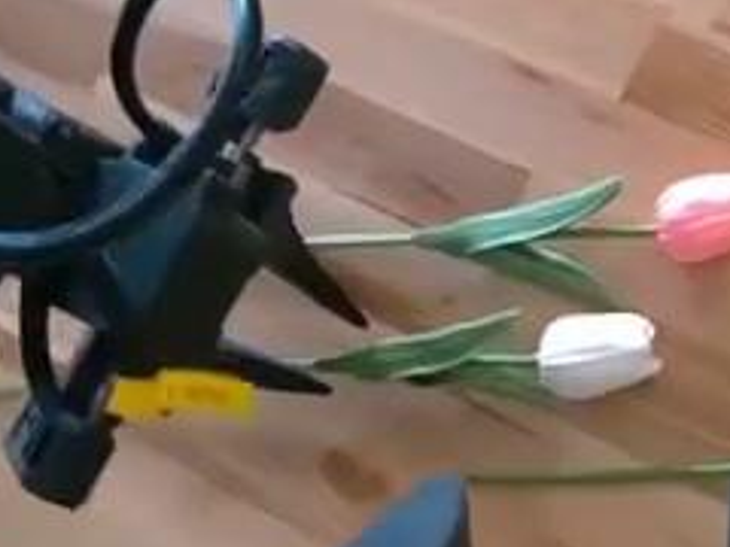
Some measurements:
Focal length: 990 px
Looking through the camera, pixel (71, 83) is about 53 cm away.
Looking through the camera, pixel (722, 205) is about 36 cm away.
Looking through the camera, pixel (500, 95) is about 44 cm away.
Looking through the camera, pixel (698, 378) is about 38 cm away.
